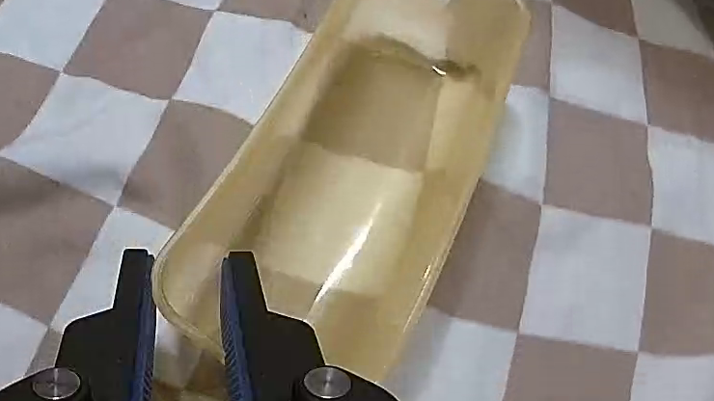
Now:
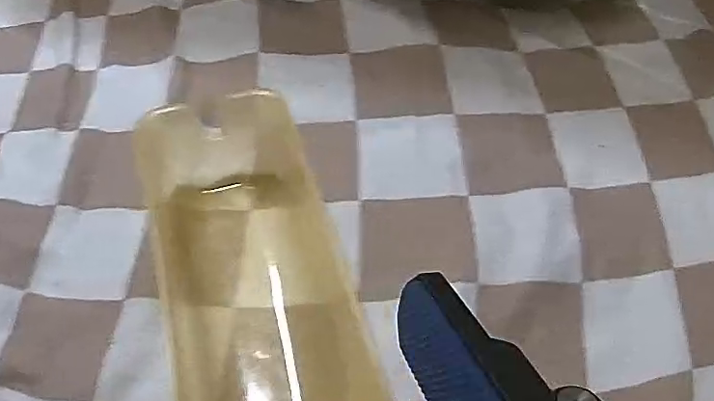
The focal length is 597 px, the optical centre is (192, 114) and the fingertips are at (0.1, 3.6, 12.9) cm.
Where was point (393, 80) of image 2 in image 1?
[680, 88]
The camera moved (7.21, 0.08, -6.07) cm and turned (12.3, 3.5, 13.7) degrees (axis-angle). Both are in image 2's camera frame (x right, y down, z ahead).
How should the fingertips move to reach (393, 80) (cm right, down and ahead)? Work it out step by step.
Same point in image 1: (680, 88)
Lens distortion: too large to triangulate
Depth ≈ 22.1 cm
Right of the camera ≈ 7.7 cm
Down from the camera ≈ -1.3 cm
From the fingertips = (right, down, depth) - fingertips = (7.7, -1.3, 22.1) - (0.1, 3.6, 12.9) = (7.6, -4.9, 9.2) cm
Would the fingertips close on that exact spot? no
